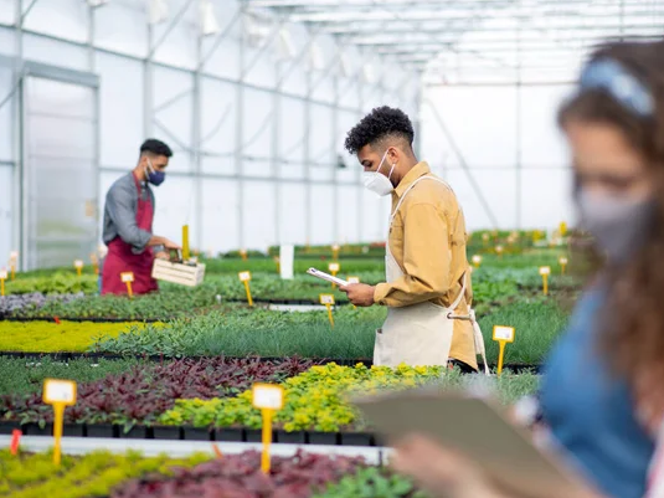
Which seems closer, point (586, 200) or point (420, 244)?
point (586, 200)

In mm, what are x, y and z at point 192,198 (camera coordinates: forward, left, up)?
(18390, 2319, 849)

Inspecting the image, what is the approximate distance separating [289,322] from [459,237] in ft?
7.80

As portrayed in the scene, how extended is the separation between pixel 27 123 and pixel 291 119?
31.8ft

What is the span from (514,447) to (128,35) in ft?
50.9

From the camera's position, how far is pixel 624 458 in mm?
1409

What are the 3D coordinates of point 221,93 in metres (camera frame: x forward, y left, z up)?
(19.42, 1.95, 2.73)

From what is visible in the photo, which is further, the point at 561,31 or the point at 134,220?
the point at 561,31

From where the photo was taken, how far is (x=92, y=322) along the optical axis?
6904 mm

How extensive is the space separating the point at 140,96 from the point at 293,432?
13914 millimetres

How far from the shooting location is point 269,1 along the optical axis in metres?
20.1

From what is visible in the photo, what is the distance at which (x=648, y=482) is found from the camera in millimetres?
1419

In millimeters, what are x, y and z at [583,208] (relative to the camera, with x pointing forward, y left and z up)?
(1407, -322, 52)

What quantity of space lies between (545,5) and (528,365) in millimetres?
19526

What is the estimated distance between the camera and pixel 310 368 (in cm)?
445

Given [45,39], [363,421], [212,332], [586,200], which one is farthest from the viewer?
[45,39]

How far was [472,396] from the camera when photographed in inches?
54.0

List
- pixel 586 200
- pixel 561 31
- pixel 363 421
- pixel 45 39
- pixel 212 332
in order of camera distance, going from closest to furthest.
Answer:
pixel 586 200, pixel 363 421, pixel 212 332, pixel 45 39, pixel 561 31

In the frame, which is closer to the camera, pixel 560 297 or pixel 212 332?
pixel 560 297

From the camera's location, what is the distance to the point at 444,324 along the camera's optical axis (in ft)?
14.1

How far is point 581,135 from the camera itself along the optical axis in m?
1.39

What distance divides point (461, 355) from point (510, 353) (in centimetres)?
88

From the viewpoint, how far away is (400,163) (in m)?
4.37
